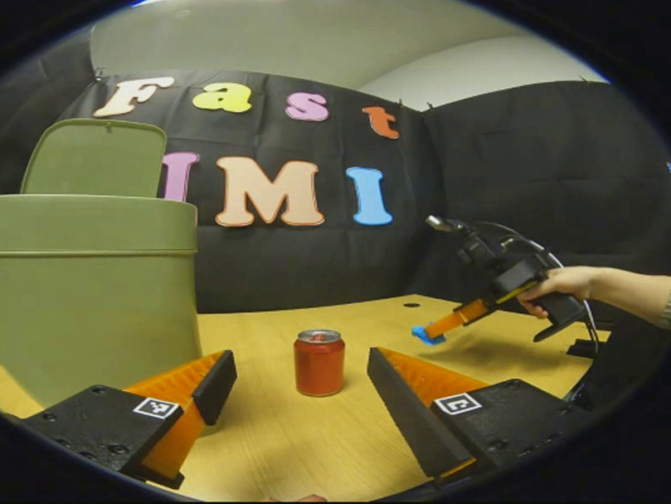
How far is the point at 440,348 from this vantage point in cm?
43.8

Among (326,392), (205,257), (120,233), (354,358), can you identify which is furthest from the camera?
(205,257)

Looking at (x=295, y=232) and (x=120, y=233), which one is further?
(x=295, y=232)

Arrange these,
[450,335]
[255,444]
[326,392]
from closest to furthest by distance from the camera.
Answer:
[255,444] < [326,392] < [450,335]

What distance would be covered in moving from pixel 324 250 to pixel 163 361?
2.484 feet

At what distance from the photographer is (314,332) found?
0.951 ft

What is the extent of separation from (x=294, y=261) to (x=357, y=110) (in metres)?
0.79

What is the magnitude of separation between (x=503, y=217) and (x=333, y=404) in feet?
2.88

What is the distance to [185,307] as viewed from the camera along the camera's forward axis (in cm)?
15.8

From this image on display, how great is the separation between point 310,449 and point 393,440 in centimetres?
8.0

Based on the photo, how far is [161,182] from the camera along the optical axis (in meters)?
0.66

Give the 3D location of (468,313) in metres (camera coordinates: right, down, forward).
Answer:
(0.195, 0.099, 0.334)

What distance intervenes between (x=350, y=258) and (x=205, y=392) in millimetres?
847

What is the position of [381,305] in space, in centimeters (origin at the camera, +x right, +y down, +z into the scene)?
(16.3, 20.9, 87.0)

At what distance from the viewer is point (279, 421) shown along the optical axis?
0.22 metres

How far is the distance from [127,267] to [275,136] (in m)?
0.88

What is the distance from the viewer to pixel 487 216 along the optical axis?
83.9cm

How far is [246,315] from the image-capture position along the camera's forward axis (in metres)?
0.72

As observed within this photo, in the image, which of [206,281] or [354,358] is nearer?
[354,358]

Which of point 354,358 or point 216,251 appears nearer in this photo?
point 354,358

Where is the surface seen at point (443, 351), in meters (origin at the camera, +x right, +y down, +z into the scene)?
(0.205, 0.205, 0.421)

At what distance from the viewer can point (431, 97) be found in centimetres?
144.2

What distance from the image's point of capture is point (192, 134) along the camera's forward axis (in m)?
0.72
